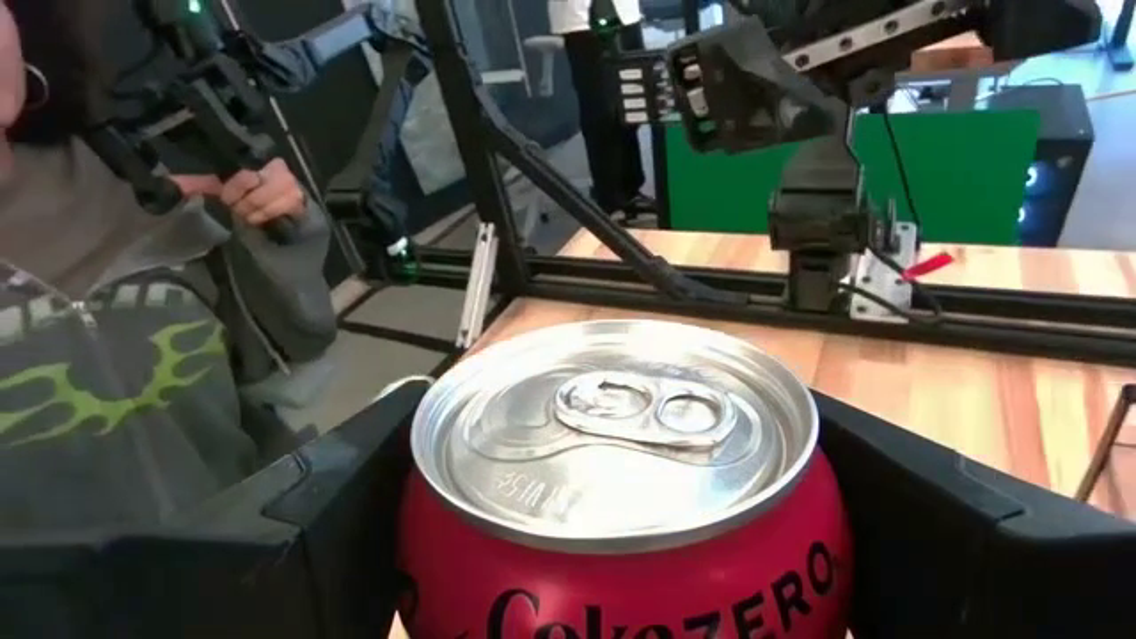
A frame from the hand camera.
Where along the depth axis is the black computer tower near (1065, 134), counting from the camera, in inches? That's 58.4 in.
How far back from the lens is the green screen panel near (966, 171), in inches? It's 51.5 in away.
